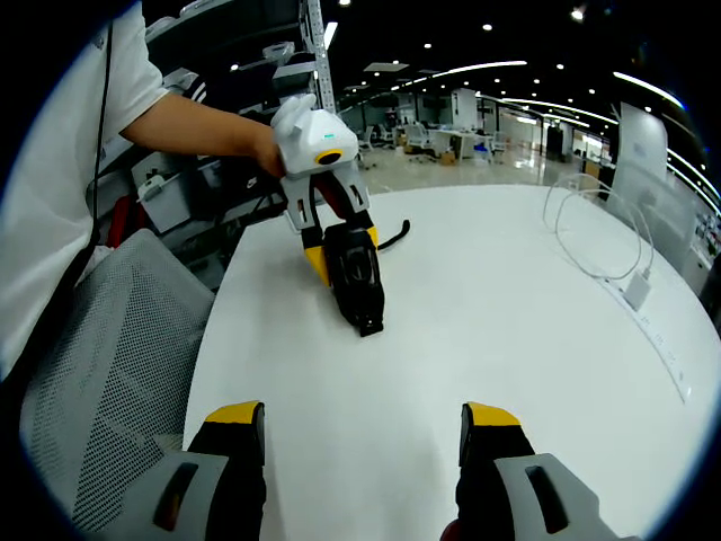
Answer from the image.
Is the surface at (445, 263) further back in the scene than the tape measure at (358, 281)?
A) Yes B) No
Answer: A
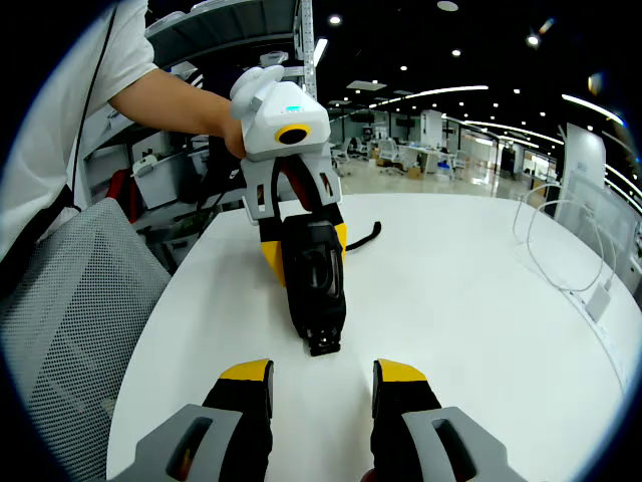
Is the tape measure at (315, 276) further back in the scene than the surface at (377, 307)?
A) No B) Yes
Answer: A
